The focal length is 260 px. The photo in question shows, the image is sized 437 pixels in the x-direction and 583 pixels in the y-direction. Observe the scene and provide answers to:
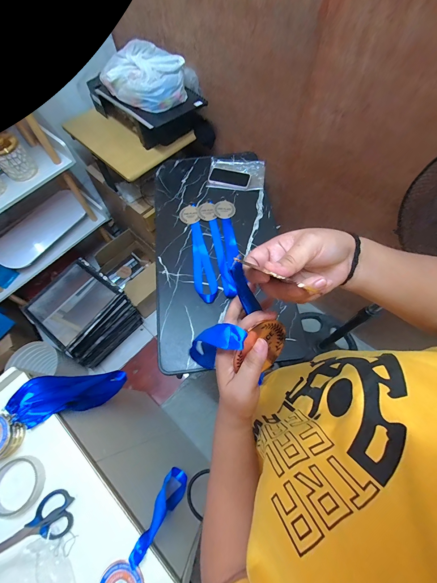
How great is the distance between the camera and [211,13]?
824 mm

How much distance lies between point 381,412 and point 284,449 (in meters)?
0.096

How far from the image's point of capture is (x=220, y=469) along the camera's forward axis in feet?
1.013

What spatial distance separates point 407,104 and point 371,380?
2.451 ft

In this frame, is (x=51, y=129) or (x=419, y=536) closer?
(x=419, y=536)

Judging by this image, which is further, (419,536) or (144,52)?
(144,52)

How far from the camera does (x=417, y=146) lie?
2.238 ft

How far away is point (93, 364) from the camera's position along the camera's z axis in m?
1.366

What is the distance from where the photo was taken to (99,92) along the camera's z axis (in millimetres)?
999

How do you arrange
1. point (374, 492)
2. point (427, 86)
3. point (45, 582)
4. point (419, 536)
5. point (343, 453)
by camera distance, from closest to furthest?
point (419, 536) → point (374, 492) → point (343, 453) → point (45, 582) → point (427, 86)

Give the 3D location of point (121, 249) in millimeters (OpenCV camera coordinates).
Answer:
(-560, -244, 1495)

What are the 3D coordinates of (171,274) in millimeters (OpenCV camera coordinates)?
(-146, -53, 800)

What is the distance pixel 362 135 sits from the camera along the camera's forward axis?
743mm

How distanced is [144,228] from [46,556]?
110.1 cm

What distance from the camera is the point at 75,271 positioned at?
139.5cm

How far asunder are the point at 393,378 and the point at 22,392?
2.145ft

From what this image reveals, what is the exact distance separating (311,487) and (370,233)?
38.46 inches

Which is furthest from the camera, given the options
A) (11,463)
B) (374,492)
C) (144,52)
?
(144,52)

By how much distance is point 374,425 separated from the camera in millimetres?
225

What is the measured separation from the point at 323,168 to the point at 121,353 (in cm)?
135.3

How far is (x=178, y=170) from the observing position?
1000mm

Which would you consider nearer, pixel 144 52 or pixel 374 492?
pixel 374 492

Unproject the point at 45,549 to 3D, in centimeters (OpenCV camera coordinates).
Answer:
(-28.8, 42.8, 42.9)
